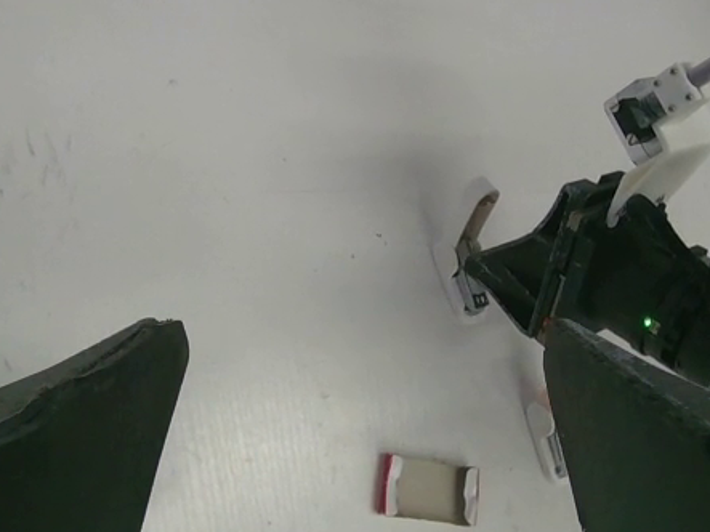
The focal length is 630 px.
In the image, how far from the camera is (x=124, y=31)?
40.6 centimetres

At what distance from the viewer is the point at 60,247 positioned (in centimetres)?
36.0

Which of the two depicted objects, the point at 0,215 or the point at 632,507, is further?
the point at 0,215

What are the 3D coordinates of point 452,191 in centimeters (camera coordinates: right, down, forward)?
(7.7, -5.9, 49.5)

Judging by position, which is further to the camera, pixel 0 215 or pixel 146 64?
pixel 146 64

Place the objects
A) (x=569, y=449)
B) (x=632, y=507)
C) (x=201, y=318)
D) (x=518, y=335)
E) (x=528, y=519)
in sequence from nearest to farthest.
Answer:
(x=632, y=507)
(x=569, y=449)
(x=201, y=318)
(x=528, y=519)
(x=518, y=335)

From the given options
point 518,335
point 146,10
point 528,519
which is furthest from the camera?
point 518,335

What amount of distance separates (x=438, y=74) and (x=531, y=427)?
29.1cm

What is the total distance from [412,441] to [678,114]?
0.26 m

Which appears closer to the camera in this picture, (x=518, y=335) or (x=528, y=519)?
(x=528, y=519)

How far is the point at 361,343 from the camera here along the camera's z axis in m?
0.43

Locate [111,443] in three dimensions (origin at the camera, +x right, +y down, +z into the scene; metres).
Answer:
(-0.043, 0.031, 0.112)

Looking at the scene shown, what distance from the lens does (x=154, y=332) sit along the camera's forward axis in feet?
0.44

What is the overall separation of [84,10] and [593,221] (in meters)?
0.34

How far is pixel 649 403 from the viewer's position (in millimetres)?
94

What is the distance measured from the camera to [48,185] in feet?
1.20

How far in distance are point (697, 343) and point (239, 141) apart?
299mm

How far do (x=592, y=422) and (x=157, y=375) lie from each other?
0.291ft

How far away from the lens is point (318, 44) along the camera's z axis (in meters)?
0.47

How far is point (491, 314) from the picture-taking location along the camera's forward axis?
1.587 ft

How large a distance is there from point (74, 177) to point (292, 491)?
0.756ft

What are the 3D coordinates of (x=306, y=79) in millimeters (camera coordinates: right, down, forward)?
(-35, -137, 460)

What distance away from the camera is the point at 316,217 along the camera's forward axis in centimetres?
43.7
